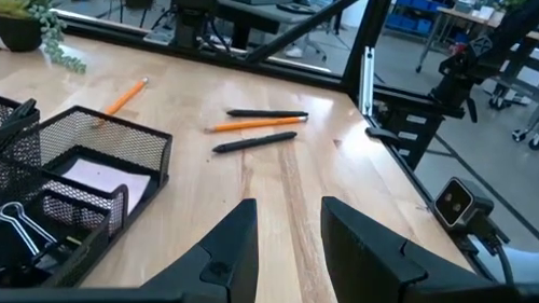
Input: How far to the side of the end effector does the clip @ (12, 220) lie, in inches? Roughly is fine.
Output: 6 in to the left
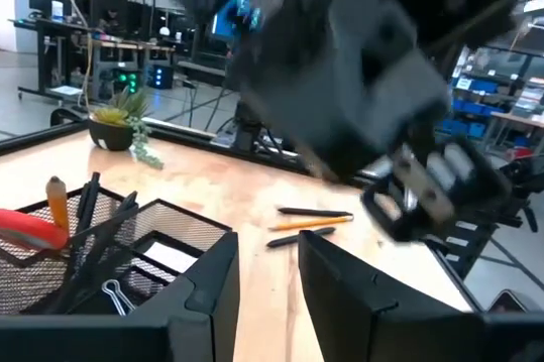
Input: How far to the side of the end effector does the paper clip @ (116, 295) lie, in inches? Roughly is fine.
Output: 4 in to the left
